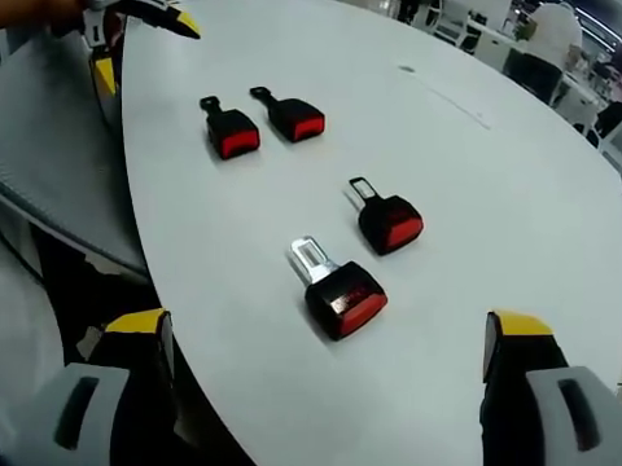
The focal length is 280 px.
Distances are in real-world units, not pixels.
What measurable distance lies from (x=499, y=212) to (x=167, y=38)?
943 millimetres

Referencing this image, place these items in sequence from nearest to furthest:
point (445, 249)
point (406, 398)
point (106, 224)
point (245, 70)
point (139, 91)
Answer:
point (406, 398) → point (106, 224) → point (445, 249) → point (139, 91) → point (245, 70)

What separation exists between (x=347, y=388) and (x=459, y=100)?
677mm

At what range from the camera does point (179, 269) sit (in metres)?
0.216

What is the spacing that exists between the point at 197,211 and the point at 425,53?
33.86 inches

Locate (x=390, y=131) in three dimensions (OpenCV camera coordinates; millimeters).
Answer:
(124, -156, 394)

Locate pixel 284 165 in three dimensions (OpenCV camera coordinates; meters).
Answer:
(-0.031, -0.079, 0.312)

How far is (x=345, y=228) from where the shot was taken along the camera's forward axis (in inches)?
10.56

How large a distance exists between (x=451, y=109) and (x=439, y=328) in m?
0.502

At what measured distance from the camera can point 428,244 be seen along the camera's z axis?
270mm

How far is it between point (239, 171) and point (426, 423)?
0.309 m

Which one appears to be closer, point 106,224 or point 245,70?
point 106,224

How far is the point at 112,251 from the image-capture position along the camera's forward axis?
0.204 meters

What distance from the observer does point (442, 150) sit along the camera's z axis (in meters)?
0.385

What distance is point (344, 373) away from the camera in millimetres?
187

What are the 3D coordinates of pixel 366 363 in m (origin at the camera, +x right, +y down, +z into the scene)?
(0.041, 0.102, 0.193)

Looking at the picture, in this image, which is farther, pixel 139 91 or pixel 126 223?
pixel 139 91

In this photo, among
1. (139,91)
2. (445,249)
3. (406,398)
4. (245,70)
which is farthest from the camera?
(245,70)

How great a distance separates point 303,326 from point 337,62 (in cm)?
58.2

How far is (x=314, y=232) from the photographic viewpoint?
10.28 inches

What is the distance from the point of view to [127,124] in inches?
12.78

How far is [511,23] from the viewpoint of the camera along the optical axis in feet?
6.960

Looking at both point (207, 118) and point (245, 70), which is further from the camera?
point (245, 70)
